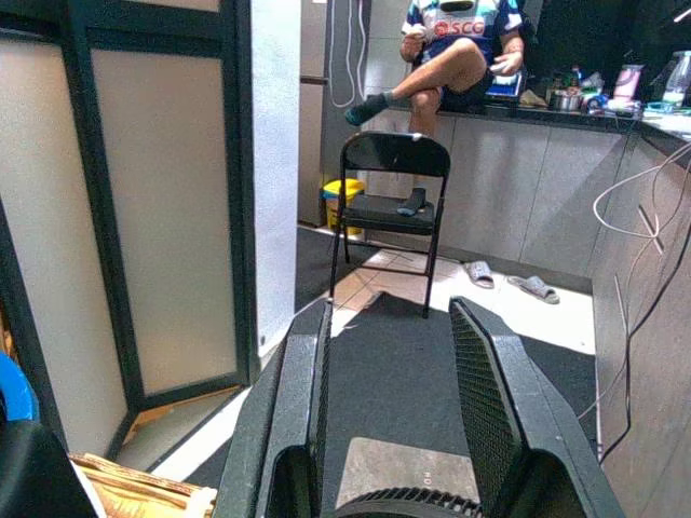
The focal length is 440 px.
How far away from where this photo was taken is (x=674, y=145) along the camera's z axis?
41.65 inches

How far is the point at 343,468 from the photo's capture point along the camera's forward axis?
3.341 ft

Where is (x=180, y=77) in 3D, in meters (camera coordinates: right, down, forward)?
(-0.342, -0.362, 0.912)

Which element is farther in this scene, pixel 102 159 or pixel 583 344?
pixel 583 344

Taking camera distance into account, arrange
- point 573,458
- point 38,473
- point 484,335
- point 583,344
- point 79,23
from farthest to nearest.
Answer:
point 583,344, point 79,23, point 38,473, point 484,335, point 573,458

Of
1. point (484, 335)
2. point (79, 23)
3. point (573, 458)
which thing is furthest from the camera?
point (79, 23)

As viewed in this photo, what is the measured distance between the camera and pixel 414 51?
177.6 cm

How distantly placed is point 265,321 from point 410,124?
2.926ft

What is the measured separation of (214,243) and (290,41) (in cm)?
52.7

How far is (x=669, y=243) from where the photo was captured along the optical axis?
963 mm

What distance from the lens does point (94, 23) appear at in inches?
31.83

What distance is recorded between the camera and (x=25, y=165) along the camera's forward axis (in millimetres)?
738

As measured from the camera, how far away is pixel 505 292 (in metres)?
1.834

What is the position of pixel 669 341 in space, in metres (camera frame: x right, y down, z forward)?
(0.598, 0.166, 0.810)

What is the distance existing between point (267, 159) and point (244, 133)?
0.371ft

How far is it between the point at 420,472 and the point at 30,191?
3.217ft

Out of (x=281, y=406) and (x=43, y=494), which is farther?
(x=43, y=494)

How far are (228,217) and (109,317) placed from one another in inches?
13.69

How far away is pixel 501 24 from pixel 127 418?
5.946ft

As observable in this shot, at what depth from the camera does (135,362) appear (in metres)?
1.061

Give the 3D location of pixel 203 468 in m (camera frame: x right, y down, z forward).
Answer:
(-0.333, 0.510, 1.028)

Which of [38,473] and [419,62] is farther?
[419,62]

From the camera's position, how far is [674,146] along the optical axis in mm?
1059
